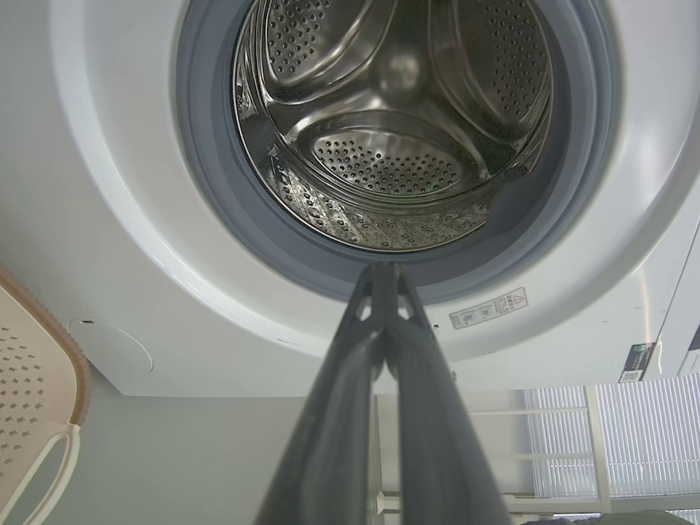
**Question:** I want the depth gap: how far behind the spot at pixel 577,221 is the spot at pixel 229,165? Use centimetres.
**Answer:** 5.7 cm

**Question:** I want the depth gap: how far behind the spot at pixel 540,199 is the spot at pixel 265,244? Use centimetres.
**Answer:** 7.1 cm

**Question:** I want the depth gap: how far behind the spot at pixel 157,187 is the spot at pixel 337,195? Use centimetres.
**Answer:** 37.4 cm

**Question:** How far away does the spot at pixel 426,271 sit from the point where this was shot? Use centimetres.
**Answer:** 38.1 cm

**Question:** If you stretched a string from the spot at pixel 540,199 straight to the spot at pixel 337,195, how long would it be? Use centimetres.
**Answer:** 47.3 cm

